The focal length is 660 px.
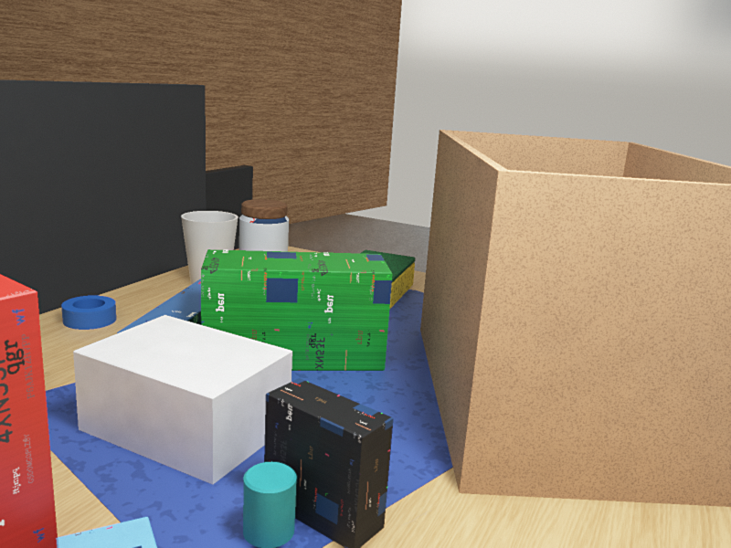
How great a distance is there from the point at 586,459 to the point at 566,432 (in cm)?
2.6

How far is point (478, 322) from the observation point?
42.1 centimetres

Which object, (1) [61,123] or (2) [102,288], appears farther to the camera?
(2) [102,288]

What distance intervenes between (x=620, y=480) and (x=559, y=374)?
9.3cm

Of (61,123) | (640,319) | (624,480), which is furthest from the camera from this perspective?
(61,123)

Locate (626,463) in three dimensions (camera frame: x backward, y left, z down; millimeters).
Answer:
(-446, -176, 128)

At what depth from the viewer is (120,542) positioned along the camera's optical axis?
33.1cm

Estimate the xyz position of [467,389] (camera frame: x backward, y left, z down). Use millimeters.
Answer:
(-444, -68, 78)

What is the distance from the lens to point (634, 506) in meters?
0.451

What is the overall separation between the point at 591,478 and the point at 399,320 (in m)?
0.346

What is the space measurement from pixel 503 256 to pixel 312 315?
0.805ft

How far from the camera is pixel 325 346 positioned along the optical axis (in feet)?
2.016

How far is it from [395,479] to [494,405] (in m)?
0.091

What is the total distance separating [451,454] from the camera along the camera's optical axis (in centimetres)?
48.9

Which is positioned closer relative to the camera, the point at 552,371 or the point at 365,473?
the point at 365,473

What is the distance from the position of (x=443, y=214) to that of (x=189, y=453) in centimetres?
30.6

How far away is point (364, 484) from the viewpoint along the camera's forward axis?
37.8 centimetres

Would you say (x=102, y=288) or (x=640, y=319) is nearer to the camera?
(x=640, y=319)

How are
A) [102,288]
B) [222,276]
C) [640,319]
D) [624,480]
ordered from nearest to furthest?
[640,319] → [624,480] → [222,276] → [102,288]

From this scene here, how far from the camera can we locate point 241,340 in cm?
51.5

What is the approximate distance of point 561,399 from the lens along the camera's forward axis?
431mm

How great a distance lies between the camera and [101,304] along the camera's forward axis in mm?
714

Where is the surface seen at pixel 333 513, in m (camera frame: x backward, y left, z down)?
(-0.391, 0.019, 0.142)
